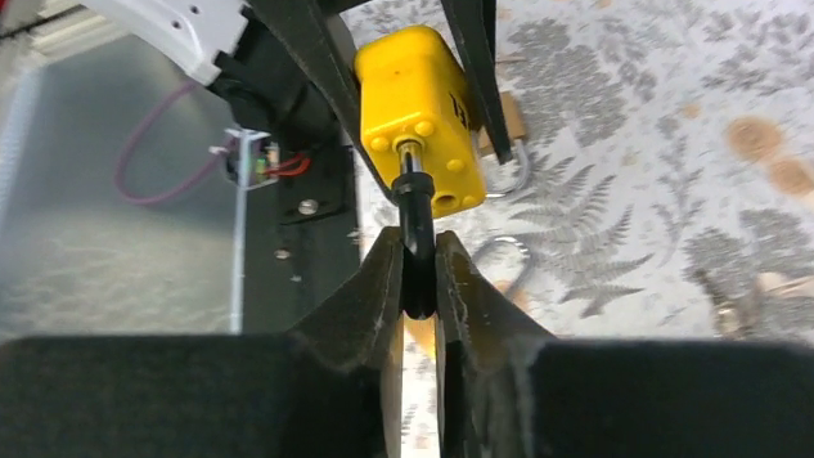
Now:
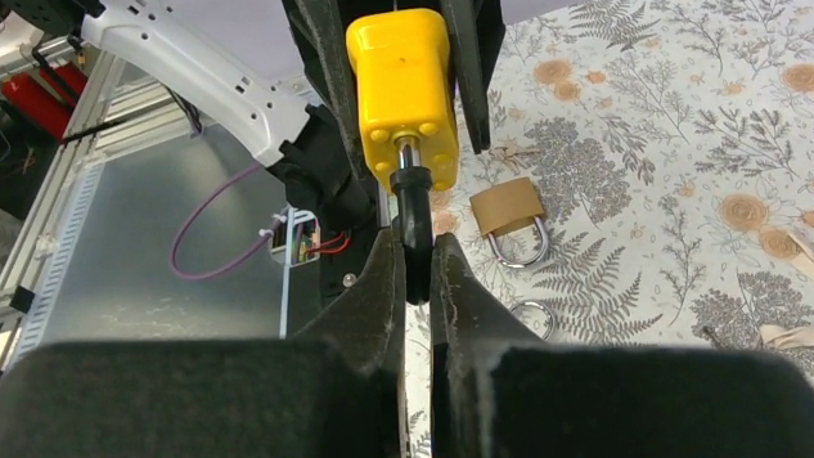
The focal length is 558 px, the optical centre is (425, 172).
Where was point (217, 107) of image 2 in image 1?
[127, 15]
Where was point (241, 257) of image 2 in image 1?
[191, 179]
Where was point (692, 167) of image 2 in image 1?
[699, 83]
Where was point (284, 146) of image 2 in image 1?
[220, 58]
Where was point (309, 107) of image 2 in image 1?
[245, 9]
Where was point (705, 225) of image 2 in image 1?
[708, 153]
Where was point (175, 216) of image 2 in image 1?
[121, 129]
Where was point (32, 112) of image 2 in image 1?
out of view
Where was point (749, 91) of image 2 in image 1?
out of view
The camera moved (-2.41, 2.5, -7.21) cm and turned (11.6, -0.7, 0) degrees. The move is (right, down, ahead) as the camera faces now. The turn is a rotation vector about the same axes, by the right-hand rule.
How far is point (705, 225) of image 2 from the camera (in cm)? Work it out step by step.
In image 1: (708, 153)
Lens distortion: small
Corrected for the turn = (708, 153) rotated by (-11.6, 0.7, 0) degrees = (721, 267)
Shift in y = 267 − 225 = 42 px
Pixels from centre = 267 − 172 = 95 px
Depth = (focal length × move down − pixels from centre × move ahead) ÷ shift = (558 × 2.5 − 95 × (-7.21)) ÷ 42 = (1395 − (-684.95)) ÷ 42 = 2079.95 ÷ 42 = 49.5 cm
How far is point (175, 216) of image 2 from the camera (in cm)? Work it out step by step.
In image 1: (121, 129)
Lens distortion: small
Corrected for the turn = (121, 129) rotated by (-11.6, 0.7, 0) degrees = (128, 242)
Shift in x = 128 − 175 = -47 px
Pixels from centre = 128 − 425 = -297 px
Depth = (focal length × move right − pixels from centre × move ahead) ÷ shift = (558 × (-2.41) − (-297) × (-7.21)) ÷ (-47) = (-1344.78 − 2141.37) ÷ (-47) = -3486.15 ÷ (-47) = 74.2 cm
